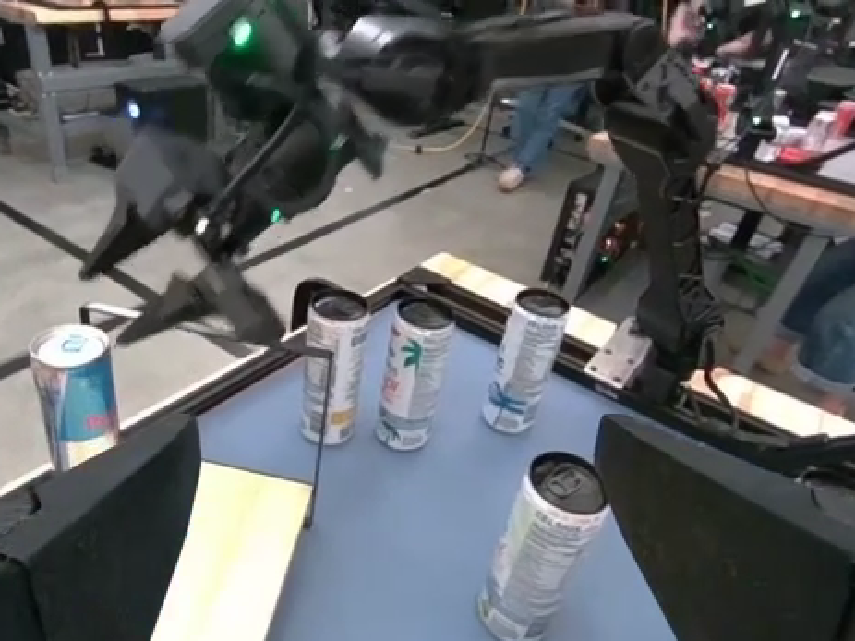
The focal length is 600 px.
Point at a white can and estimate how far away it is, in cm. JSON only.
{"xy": [421, 329], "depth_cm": 53.5}
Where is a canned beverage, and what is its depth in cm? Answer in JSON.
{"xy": [562, 505], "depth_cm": 37.8}
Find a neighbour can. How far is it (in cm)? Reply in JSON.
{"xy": [340, 313], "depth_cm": 54.6}
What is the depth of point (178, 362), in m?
2.090
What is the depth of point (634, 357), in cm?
72.9
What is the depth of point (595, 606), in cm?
48.7
